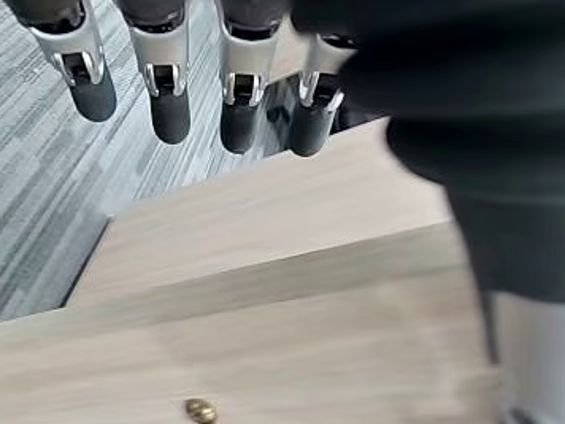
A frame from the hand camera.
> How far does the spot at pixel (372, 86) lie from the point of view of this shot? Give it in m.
0.065 m.
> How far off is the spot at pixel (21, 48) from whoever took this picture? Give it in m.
0.999 m.
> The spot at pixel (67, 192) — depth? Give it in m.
1.012 m.
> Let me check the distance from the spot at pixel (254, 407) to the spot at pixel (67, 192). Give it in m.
0.998 m.
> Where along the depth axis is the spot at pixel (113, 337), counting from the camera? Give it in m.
0.129 m.
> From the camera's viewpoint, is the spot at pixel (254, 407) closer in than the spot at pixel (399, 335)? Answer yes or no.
No.
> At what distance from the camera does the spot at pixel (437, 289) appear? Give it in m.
0.099 m.
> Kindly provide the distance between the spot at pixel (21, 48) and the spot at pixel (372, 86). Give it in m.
1.128 m.
